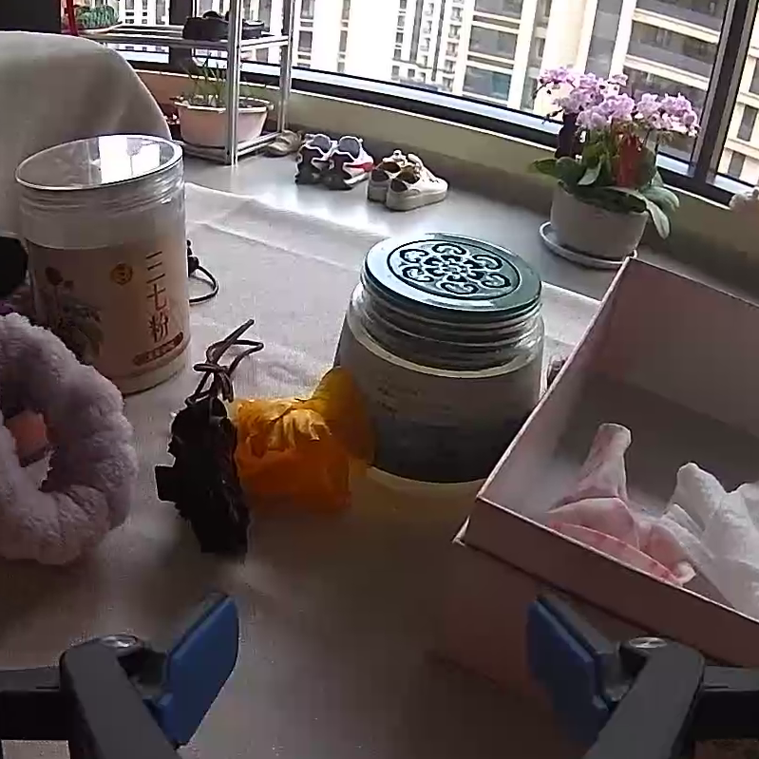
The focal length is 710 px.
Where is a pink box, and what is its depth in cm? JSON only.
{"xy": [721, 384], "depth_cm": 32.6}
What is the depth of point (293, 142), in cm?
227.3
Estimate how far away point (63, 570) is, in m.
0.23
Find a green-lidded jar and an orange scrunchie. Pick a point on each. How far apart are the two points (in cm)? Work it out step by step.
Green-lidded jar: pixel (442, 341), depth ≈ 23.6 cm
Orange scrunchie: pixel (299, 452), depth ≈ 25.6 cm
Gap across the image ≈ 6.2 cm
Depth gap = 25.6 − 23.6 = 2.0 cm
Total distance = √(gap across the image² + depth gap²) = √(6.2² + 2.0²) = 6.5 cm
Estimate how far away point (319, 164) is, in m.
2.04
